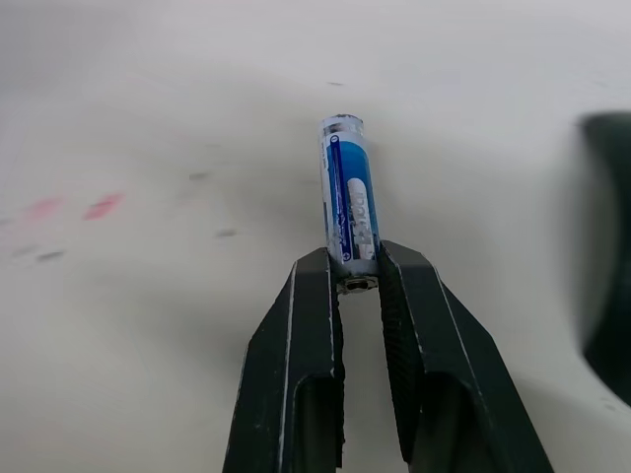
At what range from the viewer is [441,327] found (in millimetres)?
64

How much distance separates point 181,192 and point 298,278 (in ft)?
0.217

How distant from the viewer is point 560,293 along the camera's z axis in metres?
0.107

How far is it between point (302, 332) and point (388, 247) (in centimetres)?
3.4

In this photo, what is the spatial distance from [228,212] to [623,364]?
11.5cm

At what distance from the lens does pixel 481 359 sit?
61mm

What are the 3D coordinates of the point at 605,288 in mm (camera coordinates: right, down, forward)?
(84, 15, 108)

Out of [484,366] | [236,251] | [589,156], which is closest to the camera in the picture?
[484,366]

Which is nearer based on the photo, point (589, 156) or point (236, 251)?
point (236, 251)

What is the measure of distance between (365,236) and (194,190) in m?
0.063

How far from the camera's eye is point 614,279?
0.359ft

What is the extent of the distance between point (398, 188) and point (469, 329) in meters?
0.060

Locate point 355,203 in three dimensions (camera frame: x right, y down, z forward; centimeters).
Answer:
(1.1, -0.8, 9.8)

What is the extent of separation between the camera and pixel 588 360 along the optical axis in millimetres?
98

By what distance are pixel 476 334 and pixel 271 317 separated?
0.116 feet

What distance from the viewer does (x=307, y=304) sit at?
70 millimetres

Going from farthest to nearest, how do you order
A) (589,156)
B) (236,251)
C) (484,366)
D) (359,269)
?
1. (589,156)
2. (236,251)
3. (359,269)
4. (484,366)

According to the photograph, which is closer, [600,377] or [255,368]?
[255,368]

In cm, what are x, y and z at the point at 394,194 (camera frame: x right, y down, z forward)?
(2.4, -1.2, 11.5)

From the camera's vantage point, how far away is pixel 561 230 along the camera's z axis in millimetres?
117

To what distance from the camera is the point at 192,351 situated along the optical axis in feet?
0.319

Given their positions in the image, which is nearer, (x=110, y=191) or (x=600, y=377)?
(x=600, y=377)

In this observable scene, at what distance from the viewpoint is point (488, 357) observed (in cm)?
6.1
